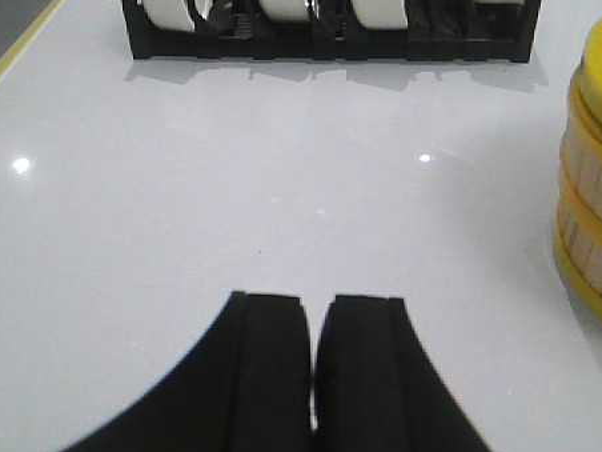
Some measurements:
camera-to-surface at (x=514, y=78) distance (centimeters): 62.5
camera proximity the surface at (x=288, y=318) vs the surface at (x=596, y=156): surface at (x=288, y=318)
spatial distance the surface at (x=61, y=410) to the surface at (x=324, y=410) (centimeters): 32.1
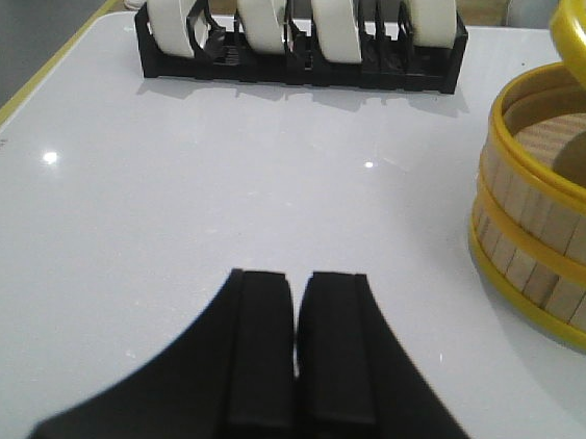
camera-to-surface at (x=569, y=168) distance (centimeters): 38.9
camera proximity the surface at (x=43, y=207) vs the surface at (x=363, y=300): surface at (x=363, y=300)
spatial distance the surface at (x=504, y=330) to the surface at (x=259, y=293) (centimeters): 33.1
